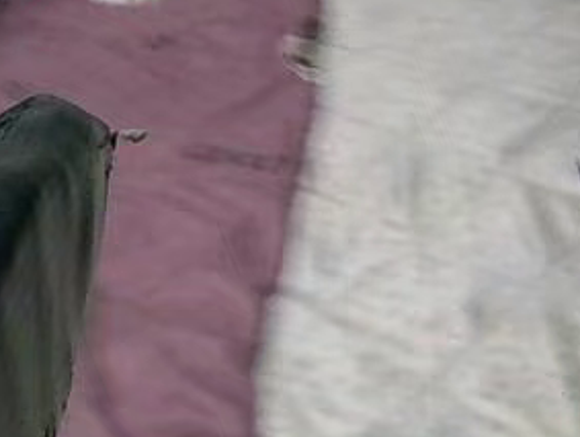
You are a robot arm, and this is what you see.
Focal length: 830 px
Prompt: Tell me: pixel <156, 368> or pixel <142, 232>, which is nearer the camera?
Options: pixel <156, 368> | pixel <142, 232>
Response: pixel <156, 368>

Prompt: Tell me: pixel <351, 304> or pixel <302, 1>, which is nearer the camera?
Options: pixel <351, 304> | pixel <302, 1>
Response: pixel <351, 304>

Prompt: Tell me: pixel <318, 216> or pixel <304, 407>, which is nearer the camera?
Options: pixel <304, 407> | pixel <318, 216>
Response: pixel <304, 407>

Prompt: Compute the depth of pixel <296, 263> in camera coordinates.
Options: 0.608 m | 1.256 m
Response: 0.608 m

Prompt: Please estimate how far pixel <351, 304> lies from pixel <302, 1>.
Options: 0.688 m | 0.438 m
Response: 0.438 m

